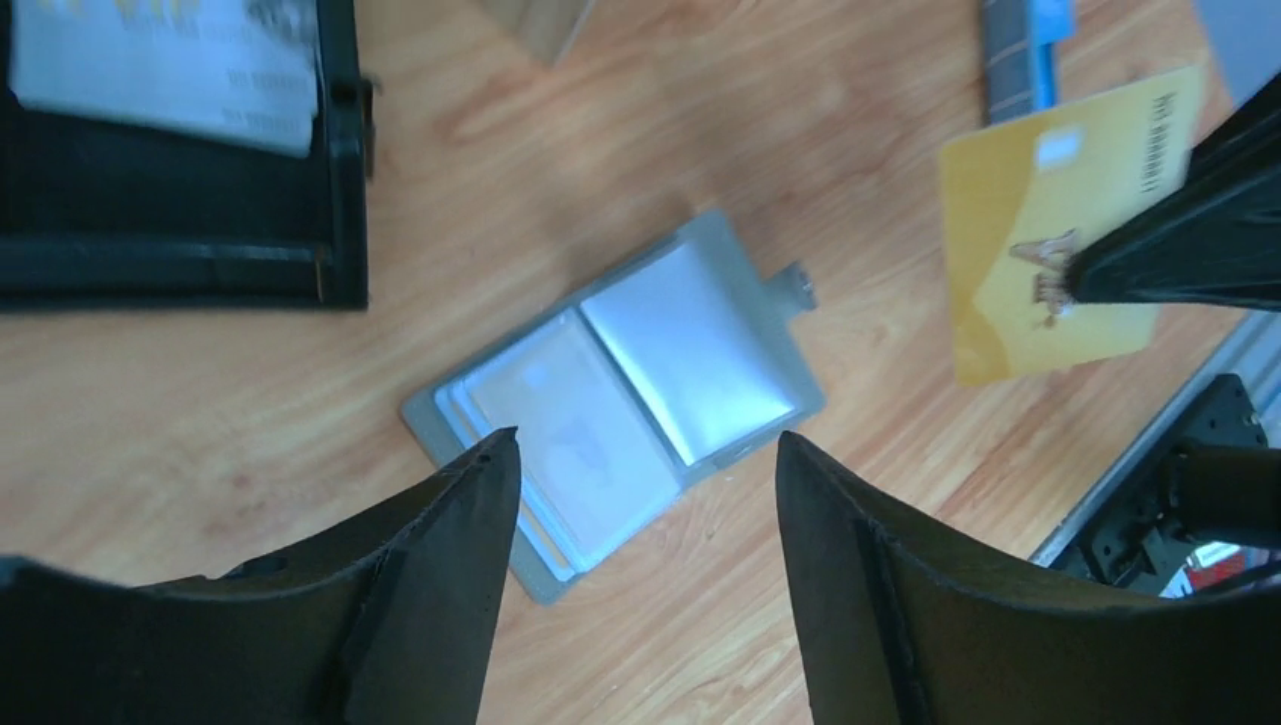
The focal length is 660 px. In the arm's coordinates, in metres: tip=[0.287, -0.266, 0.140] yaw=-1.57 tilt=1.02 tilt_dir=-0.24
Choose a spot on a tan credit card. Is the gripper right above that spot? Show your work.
Tan credit card: at (1052, 177)
Going straight down, the gripper lands at: (534, 435)
Gap right in the picture: about 0.089 m
Gap up in the picture: about 0.064 m
Picture right, in the arm's axes = (cos(yaw), sin(yaw)) = (cos(-1.57), sin(-1.57)) = (0.001, -1.000)
Picture up, in the arm's axes = (-sin(yaw), cos(yaw)) = (1.000, 0.001)
Move = gap right * picture right + gap up * picture up = 0.089 * (0.001, -1.000) + 0.064 * (1.000, 0.001) = (0.064, -0.089) m
New position = tip + move = (0.287, -0.266) + (0.064, -0.089) = (0.351, -0.355) m
Distance to move = sqrt(0.064^2 + (-0.089)^2) = 0.110 m
Lined up (within 0.02 m)? 0.110 >= 0.02, so no
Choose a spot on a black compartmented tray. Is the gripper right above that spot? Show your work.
Black compartmented tray: at (157, 219)
Going straight down, the gripper lands at: (534, 435)
Gap right in the picture: about -0.135 m
Gap up in the picture: about 0.074 m
Picture right, in the arm's axes = (cos(yaw), sin(yaw)) = (cos(-1.57), sin(-1.57)) = (0.001, -1.000)
Picture up, in the arm's axes = (-sin(yaw), cos(yaw)) = (1.000, 0.001)
Move = gap right * picture right + gap up * picture up = -0.135 * (0.001, -1.000) + 0.074 * (1.000, 0.001) = (0.074, 0.135) m
New position = tip + move = (0.287, -0.266) + (0.074, 0.135) = (0.361, -0.131) m
Distance to move = sqrt(0.074^2 + 0.135^2) = 0.154 m
Lined up (within 0.02 m)? 0.154 >= 0.02, so no
